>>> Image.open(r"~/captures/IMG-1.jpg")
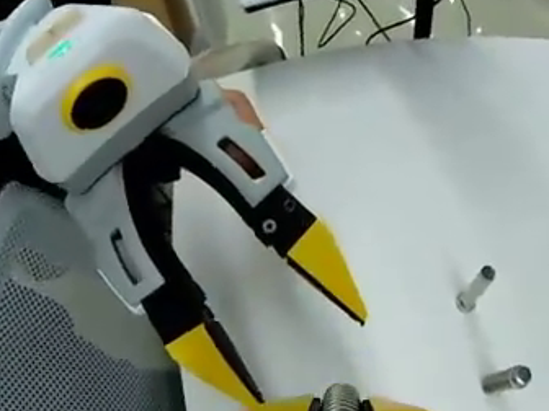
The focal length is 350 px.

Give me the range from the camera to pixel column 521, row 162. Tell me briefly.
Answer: Close to 29.9 centimetres.
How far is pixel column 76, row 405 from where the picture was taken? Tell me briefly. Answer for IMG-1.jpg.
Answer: Looks like 18.5 centimetres.
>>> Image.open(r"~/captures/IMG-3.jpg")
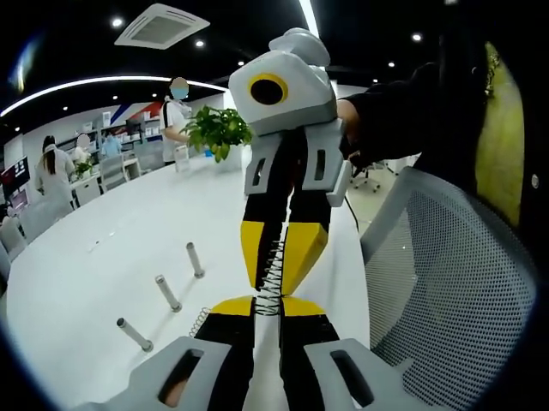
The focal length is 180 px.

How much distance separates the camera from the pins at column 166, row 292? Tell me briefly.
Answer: Depth: 17.3 centimetres.
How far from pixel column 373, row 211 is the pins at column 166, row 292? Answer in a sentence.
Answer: It's about 249.8 centimetres.
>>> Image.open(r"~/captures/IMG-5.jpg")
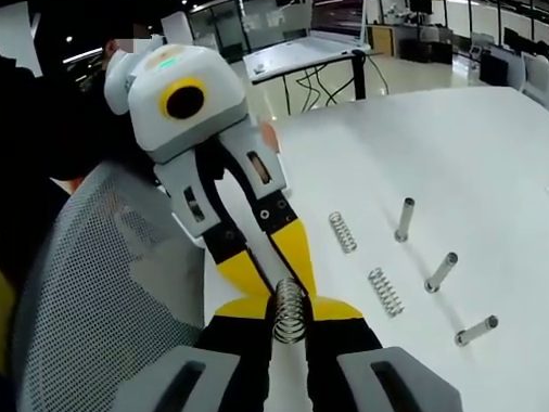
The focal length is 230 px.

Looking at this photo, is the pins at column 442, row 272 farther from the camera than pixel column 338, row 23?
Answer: No
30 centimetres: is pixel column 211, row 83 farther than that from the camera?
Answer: No
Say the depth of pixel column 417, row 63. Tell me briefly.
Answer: 332.1 centimetres or so.
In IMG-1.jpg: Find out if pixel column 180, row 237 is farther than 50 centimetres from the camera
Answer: No
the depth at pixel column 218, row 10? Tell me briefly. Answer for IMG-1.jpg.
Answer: 231.5 centimetres, roughly.
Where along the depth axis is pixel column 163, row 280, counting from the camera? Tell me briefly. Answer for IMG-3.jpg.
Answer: 16.9 centimetres.
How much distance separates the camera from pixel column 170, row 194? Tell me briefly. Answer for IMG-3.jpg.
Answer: 58.5 centimetres or so.
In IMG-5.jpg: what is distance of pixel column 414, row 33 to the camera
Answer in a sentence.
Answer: It's 309.2 centimetres away.
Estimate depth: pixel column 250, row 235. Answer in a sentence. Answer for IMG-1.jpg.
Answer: It's roughly 31.5 centimetres from the lens.
